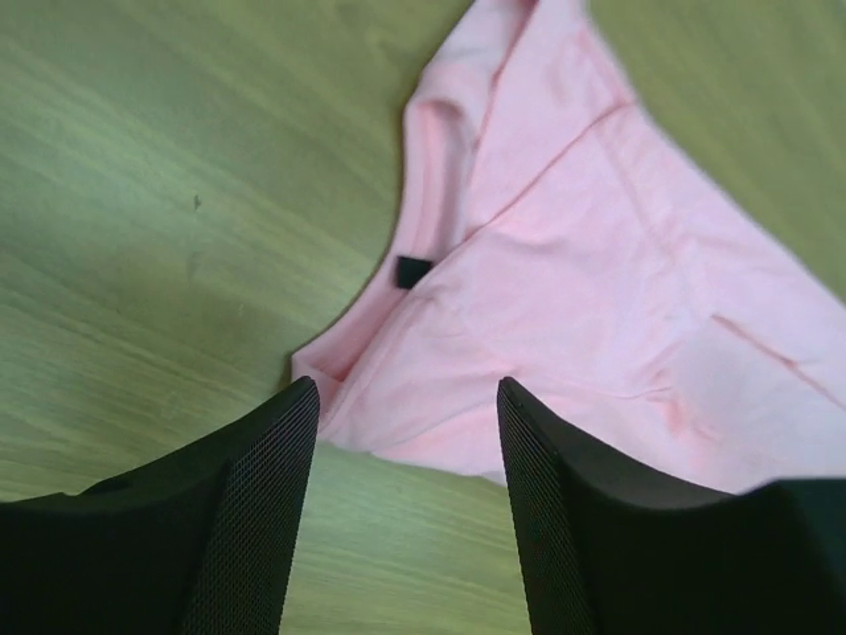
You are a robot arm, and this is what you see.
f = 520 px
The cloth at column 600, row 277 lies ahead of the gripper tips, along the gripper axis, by 14.4 centimetres.
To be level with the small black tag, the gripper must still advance 10.0 centimetres.
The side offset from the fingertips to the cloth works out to 11.5 centimetres to the right.
